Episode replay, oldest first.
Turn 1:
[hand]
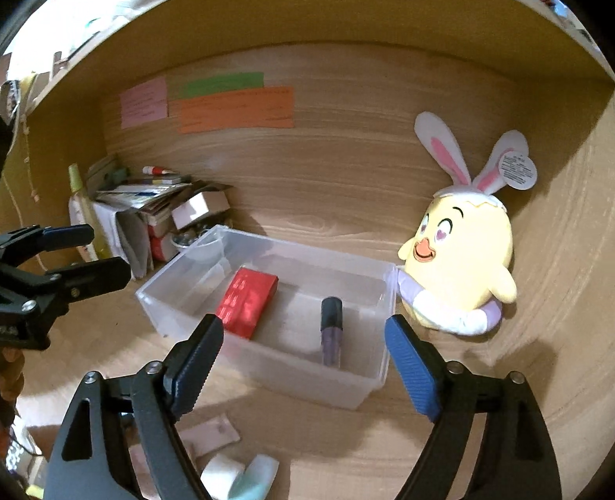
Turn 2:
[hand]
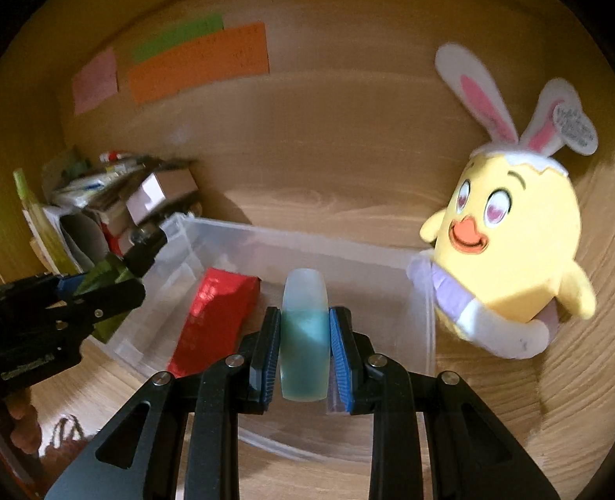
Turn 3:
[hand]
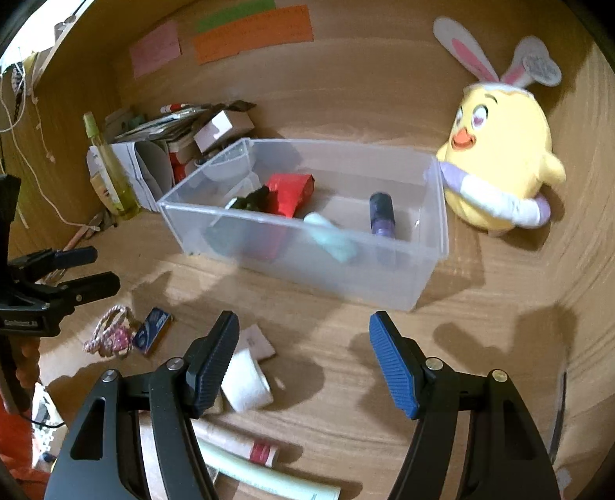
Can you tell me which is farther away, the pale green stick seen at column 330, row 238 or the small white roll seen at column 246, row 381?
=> The pale green stick
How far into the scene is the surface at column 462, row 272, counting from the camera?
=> About 205 millimeters
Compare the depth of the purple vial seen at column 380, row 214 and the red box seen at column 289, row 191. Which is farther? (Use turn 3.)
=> The red box
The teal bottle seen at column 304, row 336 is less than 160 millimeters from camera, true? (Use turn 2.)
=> Yes
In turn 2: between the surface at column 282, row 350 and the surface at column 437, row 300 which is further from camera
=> The surface at column 437, row 300
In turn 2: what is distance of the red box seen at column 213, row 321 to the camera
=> About 202 millimeters
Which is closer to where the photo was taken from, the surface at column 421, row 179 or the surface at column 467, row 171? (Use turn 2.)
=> The surface at column 467, row 171
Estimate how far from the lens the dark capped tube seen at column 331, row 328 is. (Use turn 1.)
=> About 258 millimeters
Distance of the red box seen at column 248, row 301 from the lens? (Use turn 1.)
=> About 294 millimeters
